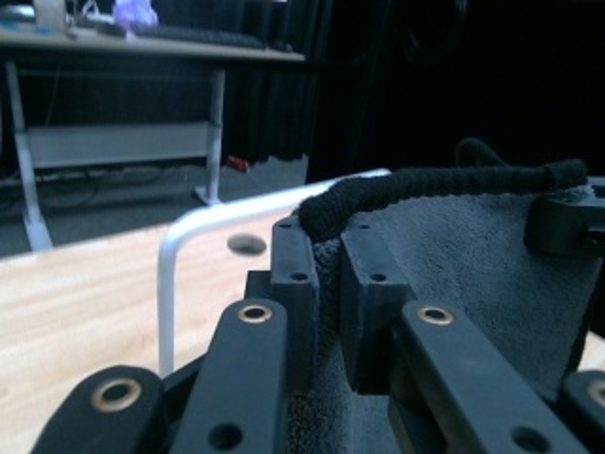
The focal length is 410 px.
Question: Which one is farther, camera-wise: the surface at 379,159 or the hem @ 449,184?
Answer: surface at 379,159

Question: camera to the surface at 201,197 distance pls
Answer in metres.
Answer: 1.920

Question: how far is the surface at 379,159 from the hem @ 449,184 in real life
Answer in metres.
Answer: 1.540

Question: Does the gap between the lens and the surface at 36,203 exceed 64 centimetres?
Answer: Yes.

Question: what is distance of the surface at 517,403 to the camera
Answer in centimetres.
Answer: 5.2

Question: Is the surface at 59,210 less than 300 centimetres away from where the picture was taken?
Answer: Yes.

